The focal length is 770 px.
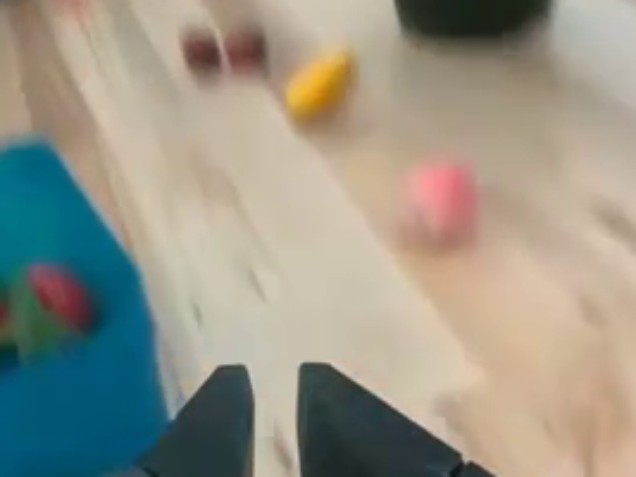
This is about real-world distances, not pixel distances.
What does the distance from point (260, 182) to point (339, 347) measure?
4.28 inches

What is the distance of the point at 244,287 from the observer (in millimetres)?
314

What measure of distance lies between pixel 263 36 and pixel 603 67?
17.8 cm

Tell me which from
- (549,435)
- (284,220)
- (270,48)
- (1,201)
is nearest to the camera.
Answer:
(549,435)

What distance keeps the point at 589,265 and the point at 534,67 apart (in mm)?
142

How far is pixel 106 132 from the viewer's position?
41.5 cm

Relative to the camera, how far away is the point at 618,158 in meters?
0.348

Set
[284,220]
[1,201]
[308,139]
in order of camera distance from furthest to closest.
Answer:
[308,139] > [284,220] > [1,201]

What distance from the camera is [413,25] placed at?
1.457ft

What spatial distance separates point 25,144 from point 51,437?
4.73 inches

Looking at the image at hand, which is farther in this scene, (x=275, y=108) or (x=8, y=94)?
(x=8, y=94)

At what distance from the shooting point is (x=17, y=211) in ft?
0.975

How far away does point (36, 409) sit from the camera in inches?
8.50

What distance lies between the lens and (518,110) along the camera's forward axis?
1.254 ft

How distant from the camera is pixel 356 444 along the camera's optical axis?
8.1 centimetres

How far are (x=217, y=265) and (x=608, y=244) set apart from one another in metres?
0.152

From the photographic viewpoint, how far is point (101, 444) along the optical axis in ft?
0.780

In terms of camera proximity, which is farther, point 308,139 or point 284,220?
point 308,139

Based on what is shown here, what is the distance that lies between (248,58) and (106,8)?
0.157m

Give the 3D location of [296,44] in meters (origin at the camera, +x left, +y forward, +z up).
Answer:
(0.014, 0.460, 0.114)

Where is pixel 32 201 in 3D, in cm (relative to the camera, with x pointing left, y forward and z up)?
(11.5, 29.9, 1.5)

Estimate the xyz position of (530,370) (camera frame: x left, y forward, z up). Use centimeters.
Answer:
(-6.9, 27.0, -4.4)

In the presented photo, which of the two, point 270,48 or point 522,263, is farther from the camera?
point 270,48
